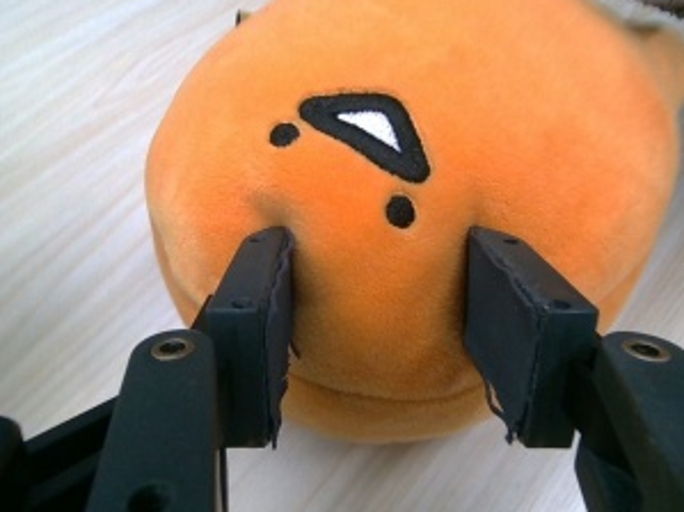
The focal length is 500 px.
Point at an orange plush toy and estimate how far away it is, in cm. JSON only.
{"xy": [424, 104], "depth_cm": 8.9}
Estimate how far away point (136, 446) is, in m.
0.050
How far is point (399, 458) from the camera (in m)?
0.147
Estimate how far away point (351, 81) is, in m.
0.090
